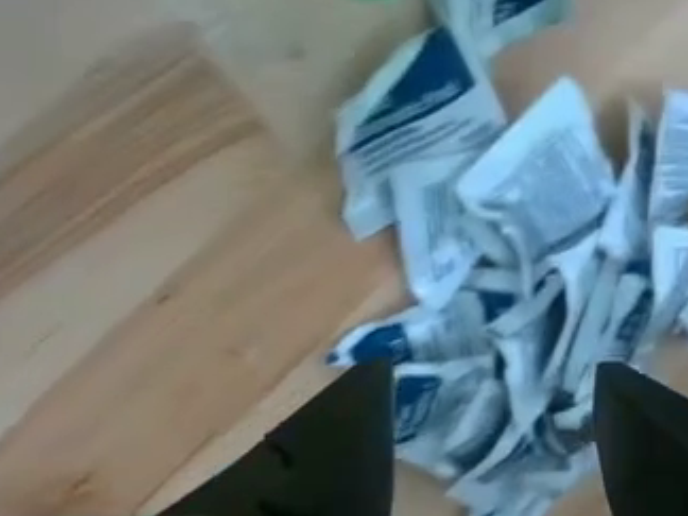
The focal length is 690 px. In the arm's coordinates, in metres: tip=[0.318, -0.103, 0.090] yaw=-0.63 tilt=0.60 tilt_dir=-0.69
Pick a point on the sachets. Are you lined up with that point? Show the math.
Sachets: at (542, 285)
Going straight down, the gripper lands at: (297, 244)
Error right in the image ≈ 0.065 m
Error up in the image ≈ -0.019 m
Image right, in the arm's axes = (cos(yaw), sin(yaw)) = (cos(-0.63), sin(-0.63)) = (0.808, -0.589)
Image up, in the arm's axes = (-sin(yaw), cos(yaw)) = (0.589, 0.808)
Move = error right × image right + error up × image up = 0.065 × (0.808, -0.589) + (-0.019) × (0.589, 0.808) = (0.041, -0.054) m
Goal = tip + move = (0.318, -0.103) + (0.041, -0.054) = (0.359, -0.157) m
Distance to move = √(0.041² + (-0.054)²) = 0.068 m
Lined up (within 0.02 m)? 0.068 ≥ 0.02, so no
